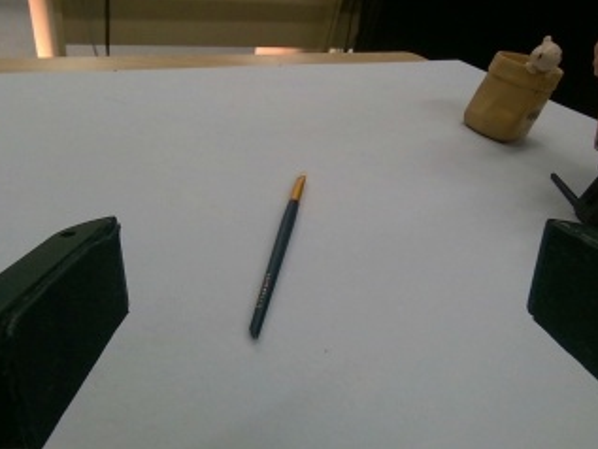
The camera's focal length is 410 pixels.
Input: is the spot at x=125, y=200 nearer to camera compared to the small tan cup @ x=510, y=95
Write 1 for yes and 0 for no.
Output: 1
Input: Estimate how far from the lens the spot at x=372, y=138 is. [metres] No need to be exact.
Output: 0.38 meters.
Input: Which one is farther, camera-wise: the spot at x=331, y=66 or the spot at x=353, y=266?
Output: The spot at x=331, y=66.
Input: what is distance of the spot at x=132, y=70 to the camera
[metres] No need to be exact.
Output: 0.39 meters.
Input: Tell me the distance from the camera to the spot at x=517, y=155. [metres] No need to be exact.
Output: 0.43 meters.
Input: How far is the spot at x=261, y=23 from where the picture was taken, in metres? No need to be exact.
Output: 1.71 meters.
Input: What is the Euclidean distance between the small tan cup @ x=510, y=95 and the spot at x=353, y=266, in metres? No need to be exact.
Output: 0.31 meters.
